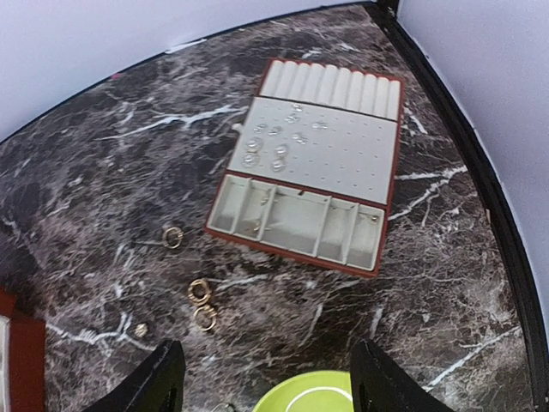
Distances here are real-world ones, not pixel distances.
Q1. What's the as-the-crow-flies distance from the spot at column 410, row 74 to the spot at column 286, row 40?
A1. 16.7 cm

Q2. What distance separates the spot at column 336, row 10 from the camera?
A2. 36.3 cm

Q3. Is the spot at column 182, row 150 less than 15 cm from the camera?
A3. no

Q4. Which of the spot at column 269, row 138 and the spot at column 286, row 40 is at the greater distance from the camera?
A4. the spot at column 286, row 40

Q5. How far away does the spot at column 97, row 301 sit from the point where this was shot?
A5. 27.6 cm

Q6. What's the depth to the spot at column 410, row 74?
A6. 30.7 cm

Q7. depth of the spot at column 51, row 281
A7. 29.4 cm

